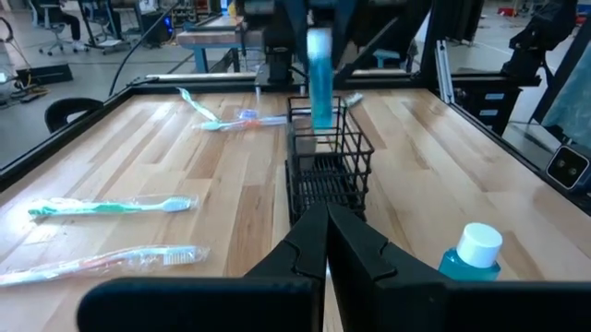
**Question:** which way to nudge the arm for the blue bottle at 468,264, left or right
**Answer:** right

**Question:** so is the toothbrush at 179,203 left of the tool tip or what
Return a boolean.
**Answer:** true

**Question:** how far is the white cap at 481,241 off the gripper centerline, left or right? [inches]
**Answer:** right: 4.1 in

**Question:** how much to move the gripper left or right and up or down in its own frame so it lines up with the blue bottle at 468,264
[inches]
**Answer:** right: 4.0 in; down: 2.7 in

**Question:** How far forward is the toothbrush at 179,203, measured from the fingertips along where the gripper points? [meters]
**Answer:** about 0.227 m

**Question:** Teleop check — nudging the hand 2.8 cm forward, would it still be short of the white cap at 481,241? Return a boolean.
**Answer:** true

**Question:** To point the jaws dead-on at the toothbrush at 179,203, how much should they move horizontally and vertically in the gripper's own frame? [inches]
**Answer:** left: 6.0 in; down: 4.2 in

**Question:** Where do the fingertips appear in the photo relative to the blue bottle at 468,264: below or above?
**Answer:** above

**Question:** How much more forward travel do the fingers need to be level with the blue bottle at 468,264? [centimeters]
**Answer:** about 6.5 cm

